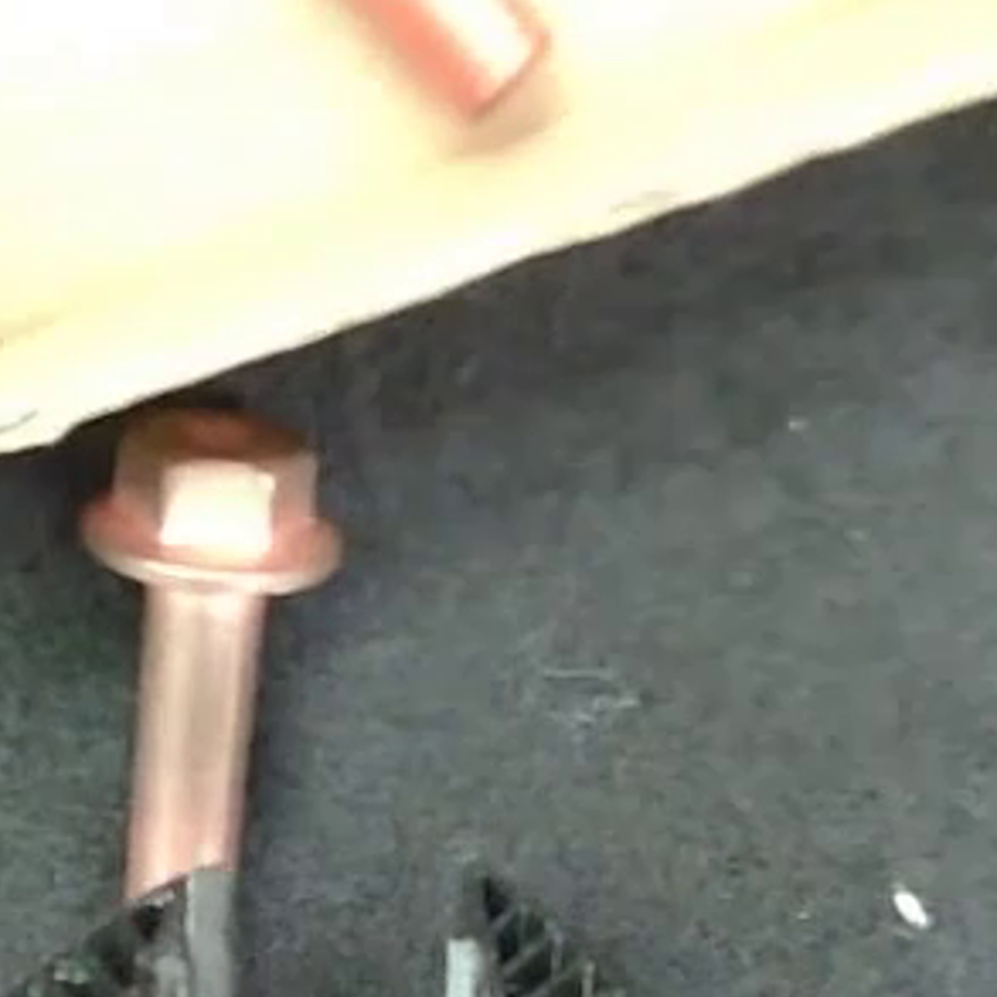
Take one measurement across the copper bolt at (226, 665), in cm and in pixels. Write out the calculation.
Actual size ~ 3.5 cm
Opposite edges: (195, 412), (244, 810)
Apparent size = sqrt((244 - 195)**2 + (810 - 412)**2) = 401 px
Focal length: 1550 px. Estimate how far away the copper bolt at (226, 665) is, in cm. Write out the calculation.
Distance from the camera = focal length * actual size / apparent size = 1550 * 3.5 / 401 = 13.5 cm
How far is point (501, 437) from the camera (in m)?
0.13
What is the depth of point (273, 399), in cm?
12.5
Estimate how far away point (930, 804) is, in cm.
13.5
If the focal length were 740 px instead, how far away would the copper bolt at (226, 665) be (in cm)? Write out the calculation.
Distance from the camera = focal length * actual size / apparent size = 740 * 3.5 / 401 = 6.5 cm
